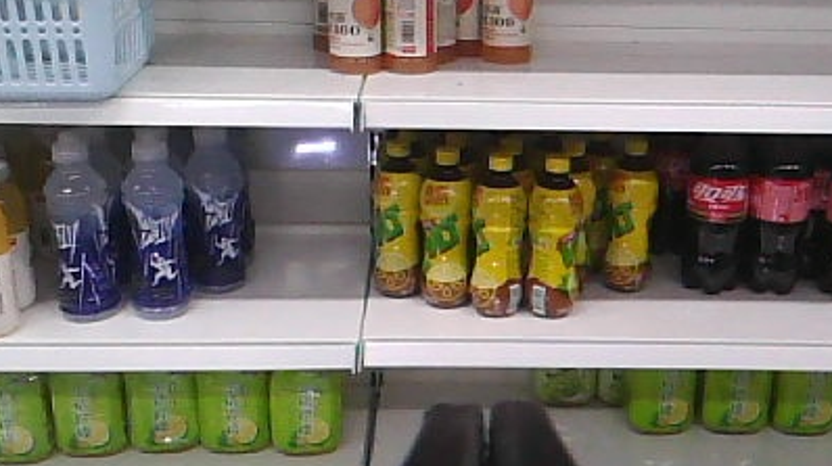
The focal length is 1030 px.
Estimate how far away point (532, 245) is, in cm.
126.3
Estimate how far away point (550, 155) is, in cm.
123.1
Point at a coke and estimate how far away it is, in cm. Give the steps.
Position in the image: (720, 170)
Edges: (687, 212), (747, 216)
Span in pixels = sqrt((747 - 687)^2 + (216 - 212)^2) = 60 px
True span ≈ 7.7 cm
Depth = focal length * true span / span in pixels = 1030 * 7.7 / 60 = 132.2 cm
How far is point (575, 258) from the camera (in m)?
1.27
